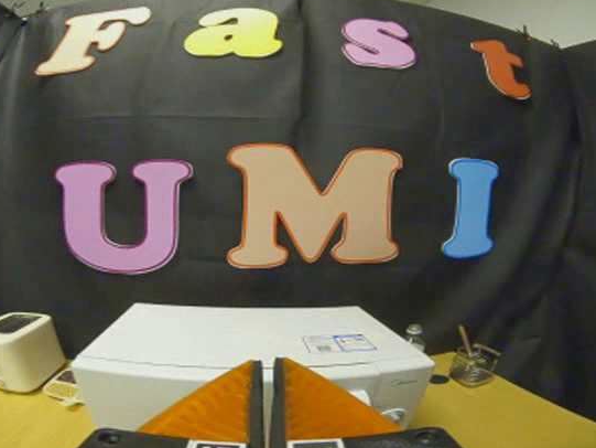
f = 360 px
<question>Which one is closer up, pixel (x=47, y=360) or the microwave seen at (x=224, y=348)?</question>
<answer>The microwave seen at (x=224, y=348).</answer>
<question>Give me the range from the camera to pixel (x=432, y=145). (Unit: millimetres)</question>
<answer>740 millimeters.</answer>
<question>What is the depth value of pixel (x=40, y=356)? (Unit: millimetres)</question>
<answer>514 millimeters.</answer>
